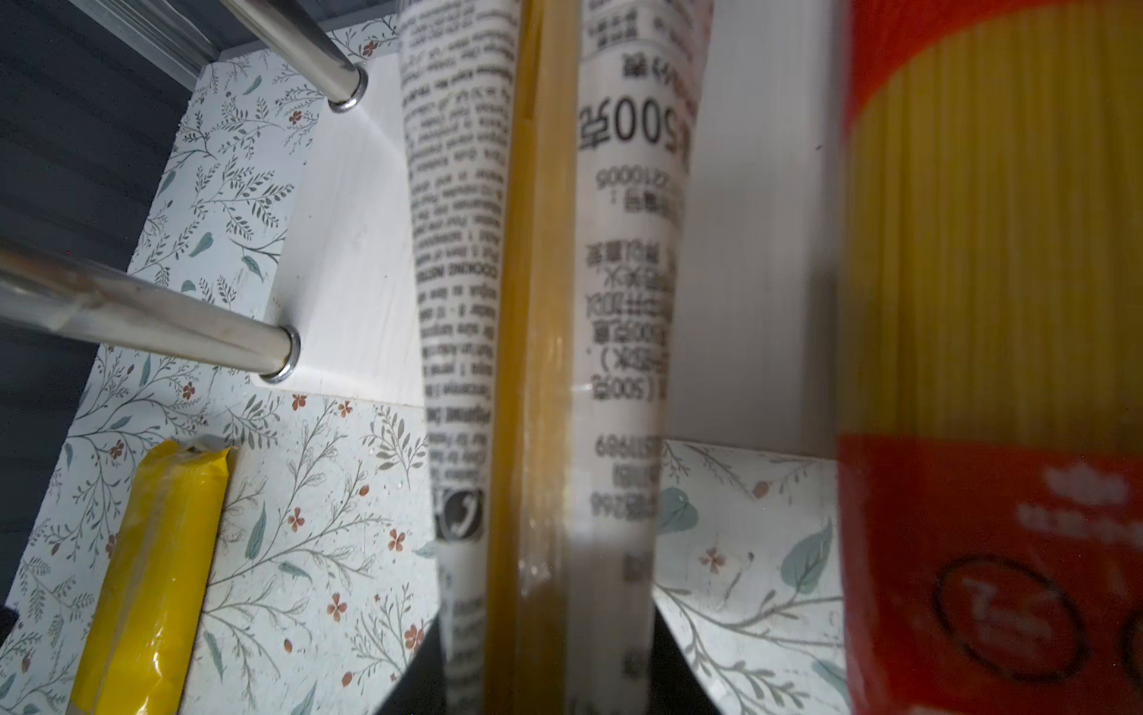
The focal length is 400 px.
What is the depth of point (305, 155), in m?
0.359
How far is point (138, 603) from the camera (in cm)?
26.0
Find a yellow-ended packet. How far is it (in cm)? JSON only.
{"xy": [140, 642], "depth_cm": 25.4}
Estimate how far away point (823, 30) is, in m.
0.158
